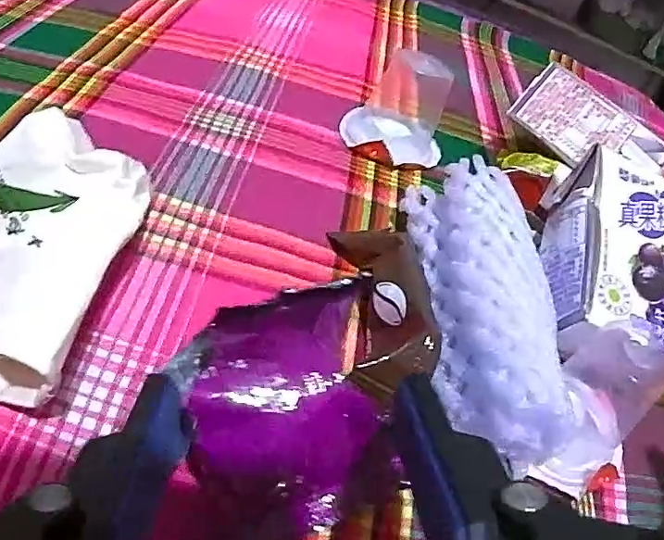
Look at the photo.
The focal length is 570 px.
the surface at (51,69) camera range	0.226 meters.
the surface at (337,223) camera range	0.206 meters.
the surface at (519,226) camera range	0.181 meters.
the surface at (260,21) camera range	0.314 meters.
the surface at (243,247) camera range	0.185 meters.
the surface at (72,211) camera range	0.144 meters.
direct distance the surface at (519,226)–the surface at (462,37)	0.261 meters.
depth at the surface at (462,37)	0.387 meters.
